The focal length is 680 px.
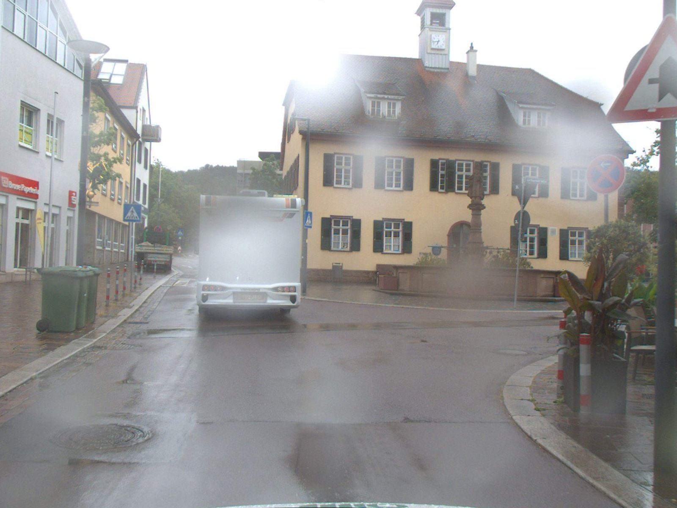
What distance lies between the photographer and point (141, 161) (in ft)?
195

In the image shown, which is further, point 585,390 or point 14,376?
point 14,376

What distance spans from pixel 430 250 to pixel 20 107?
19917mm

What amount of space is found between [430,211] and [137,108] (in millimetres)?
31600

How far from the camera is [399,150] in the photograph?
3496cm

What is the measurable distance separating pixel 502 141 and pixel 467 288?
1461cm

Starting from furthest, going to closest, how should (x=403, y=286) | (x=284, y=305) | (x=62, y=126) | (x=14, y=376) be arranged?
1. (x=62, y=126)
2. (x=403, y=286)
3. (x=284, y=305)
4. (x=14, y=376)

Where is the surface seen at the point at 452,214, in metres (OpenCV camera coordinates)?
(5.87, -1.94, 35.33)

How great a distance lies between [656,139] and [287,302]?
38211mm

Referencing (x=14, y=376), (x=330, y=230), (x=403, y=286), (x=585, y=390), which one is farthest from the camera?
(x=330, y=230)

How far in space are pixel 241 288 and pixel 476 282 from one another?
10.9 meters

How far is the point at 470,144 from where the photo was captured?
35149mm

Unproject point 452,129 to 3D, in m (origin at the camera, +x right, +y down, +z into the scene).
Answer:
(5.99, -6.23, 35.95)

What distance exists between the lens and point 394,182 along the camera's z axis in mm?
34958

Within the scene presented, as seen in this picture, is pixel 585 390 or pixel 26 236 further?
pixel 26 236

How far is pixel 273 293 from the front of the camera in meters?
14.5

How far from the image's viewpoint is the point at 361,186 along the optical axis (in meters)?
34.6

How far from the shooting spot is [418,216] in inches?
1379

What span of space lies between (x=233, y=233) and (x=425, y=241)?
71.3 feet

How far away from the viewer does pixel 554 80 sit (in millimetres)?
5156

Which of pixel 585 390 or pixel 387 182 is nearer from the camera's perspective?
pixel 585 390

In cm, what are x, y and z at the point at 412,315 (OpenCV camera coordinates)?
(182, 143, 1688)

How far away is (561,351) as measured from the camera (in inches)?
255
